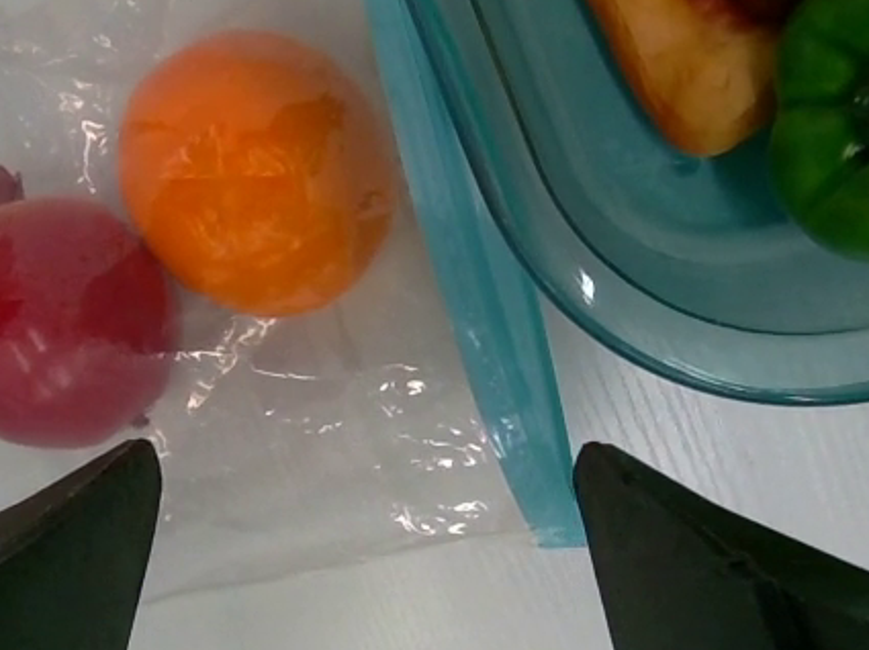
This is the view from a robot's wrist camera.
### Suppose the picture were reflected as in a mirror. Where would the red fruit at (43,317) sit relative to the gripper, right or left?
right

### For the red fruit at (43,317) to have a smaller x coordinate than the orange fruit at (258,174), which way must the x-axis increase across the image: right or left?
right

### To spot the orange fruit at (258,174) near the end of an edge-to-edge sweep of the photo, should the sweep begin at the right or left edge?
right

